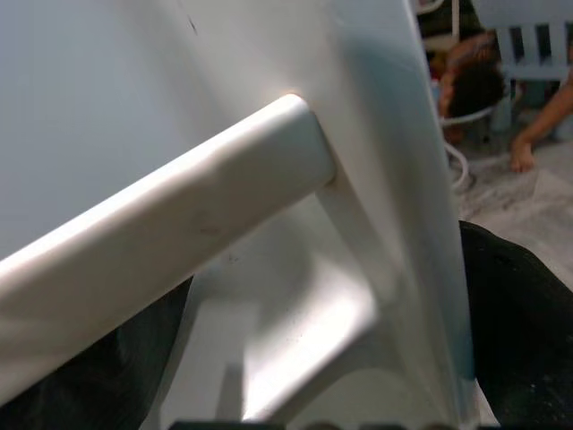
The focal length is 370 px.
1. Relative to the spot at pixel (106, 330), how far back does the spot at pixel (251, 335) sit? No need to be exact.
0.03 metres
2. How far from the camera would you say the spot at pixel (440, 316) is? No need to be exact.
0.07 metres
3. what depth is the spot at pixel (214, 200) at
No need to be exact.
0.06 metres
4. Tell me the distance from the viewpoint to the spot at pixel (324, 147). No need to be exact.
0.07 metres
5. I want the one farther from the camera, the spot at pixel (329, 54) or the spot at pixel (513, 201).
the spot at pixel (513, 201)
6. Say how far the spot at pixel (324, 147) is from the spot at pixel (251, 335). No need to be exact.
0.05 metres
